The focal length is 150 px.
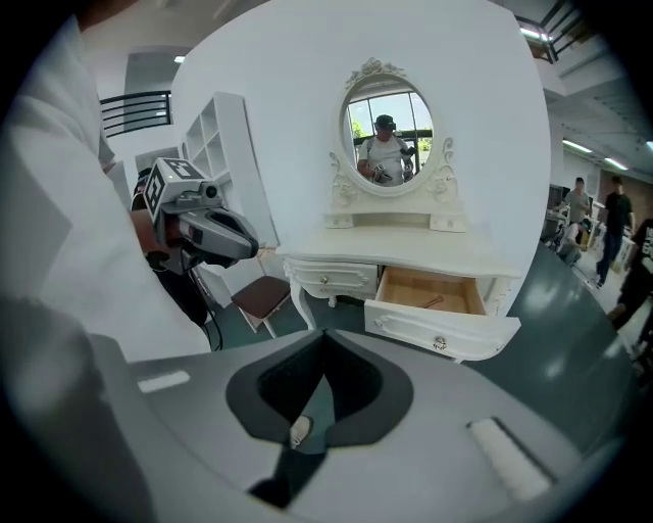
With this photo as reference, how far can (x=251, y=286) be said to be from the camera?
1150mm

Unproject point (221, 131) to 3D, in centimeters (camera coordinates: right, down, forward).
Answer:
(-75.5, -92.5, 80.3)

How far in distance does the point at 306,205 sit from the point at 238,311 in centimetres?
132.4

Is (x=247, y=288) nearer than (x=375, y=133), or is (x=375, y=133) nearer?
(x=375, y=133)

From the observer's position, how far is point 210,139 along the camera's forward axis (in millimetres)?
871

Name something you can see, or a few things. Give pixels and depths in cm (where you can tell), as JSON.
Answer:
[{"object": "drawer", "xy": [432, 290], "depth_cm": 50.8}, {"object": "oval mirror", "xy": [386, 142]}]

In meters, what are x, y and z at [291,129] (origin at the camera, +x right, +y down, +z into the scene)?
(-0.230, -0.862, 0.841)

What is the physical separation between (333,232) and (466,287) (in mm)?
656

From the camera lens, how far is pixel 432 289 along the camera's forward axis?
512 mm

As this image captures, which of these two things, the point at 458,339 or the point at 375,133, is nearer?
the point at 458,339

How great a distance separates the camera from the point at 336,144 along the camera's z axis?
736mm

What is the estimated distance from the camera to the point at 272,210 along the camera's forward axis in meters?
1.287

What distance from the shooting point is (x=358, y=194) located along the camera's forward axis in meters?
0.837

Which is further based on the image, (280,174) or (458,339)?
(280,174)

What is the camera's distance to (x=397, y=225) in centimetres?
74.5

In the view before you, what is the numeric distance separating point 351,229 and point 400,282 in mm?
385

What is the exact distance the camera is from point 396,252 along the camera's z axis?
52.9cm

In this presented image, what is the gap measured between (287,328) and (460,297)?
4.084ft
